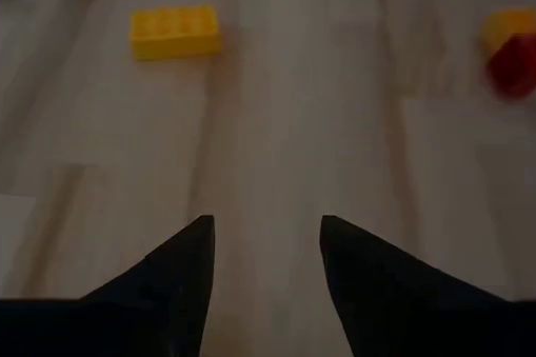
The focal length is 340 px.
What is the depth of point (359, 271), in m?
0.079
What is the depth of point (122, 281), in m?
0.065
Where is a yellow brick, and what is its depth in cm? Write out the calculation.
Location: (173, 33)
Edges: (130, 36), (218, 27)
Span in pixels = √((218 − 130)² + (36 − 27)²) = 88 px
Actual span ≈ 6.4 cm
Depth = focal length × actual span ÷ span in pixels = 340 × 6.4 ÷ 88 = 24.7 cm
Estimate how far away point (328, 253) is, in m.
0.100
